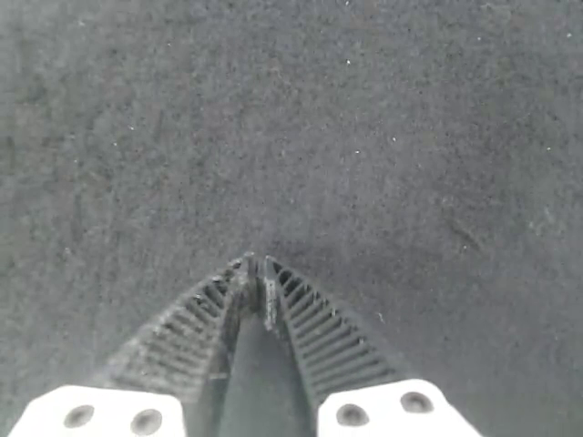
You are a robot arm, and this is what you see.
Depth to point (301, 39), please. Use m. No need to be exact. about 0.17 m
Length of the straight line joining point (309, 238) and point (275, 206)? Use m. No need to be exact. about 0.02 m
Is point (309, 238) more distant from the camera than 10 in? no
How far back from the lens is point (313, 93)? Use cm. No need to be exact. about 17 cm
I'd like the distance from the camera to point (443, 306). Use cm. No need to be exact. about 16 cm
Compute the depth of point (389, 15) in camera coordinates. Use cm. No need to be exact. about 17 cm
